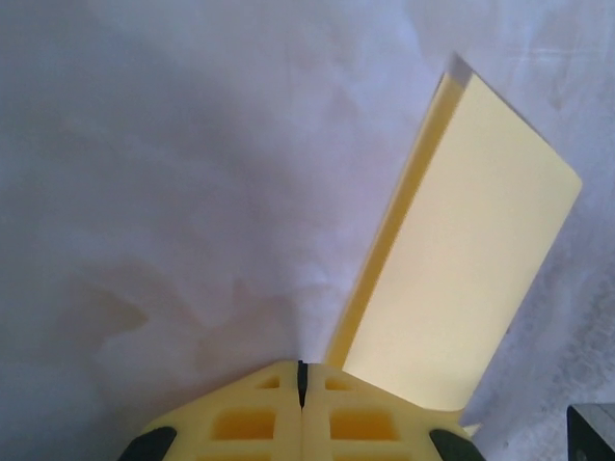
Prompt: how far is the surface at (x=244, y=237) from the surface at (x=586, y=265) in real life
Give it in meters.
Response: 0.218 meters

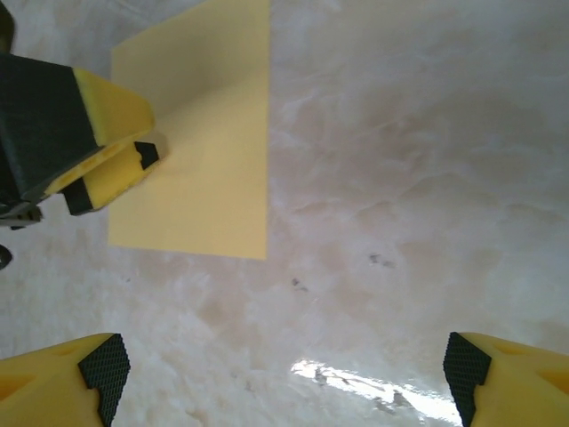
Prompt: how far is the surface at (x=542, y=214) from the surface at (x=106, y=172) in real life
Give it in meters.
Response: 0.268 meters

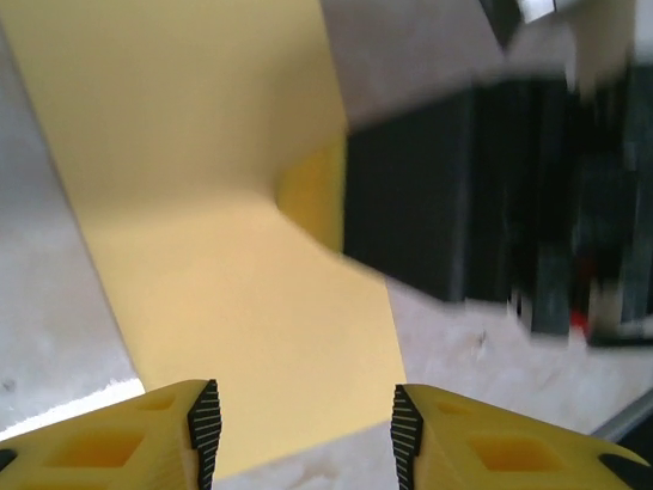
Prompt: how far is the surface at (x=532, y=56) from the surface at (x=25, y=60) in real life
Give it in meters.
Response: 0.228 meters

